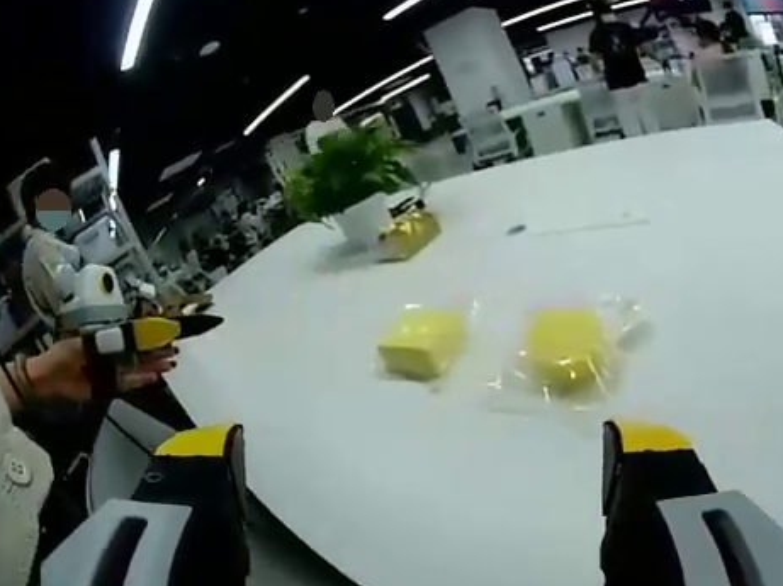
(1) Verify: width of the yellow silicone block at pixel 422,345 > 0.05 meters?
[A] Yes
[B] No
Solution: [A] Yes
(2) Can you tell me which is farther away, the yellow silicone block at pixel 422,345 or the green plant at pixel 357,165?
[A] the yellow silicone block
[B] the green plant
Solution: [B] the green plant
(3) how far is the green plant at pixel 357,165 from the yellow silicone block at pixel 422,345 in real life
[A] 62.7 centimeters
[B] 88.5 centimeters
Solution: [A] 62.7 centimeters
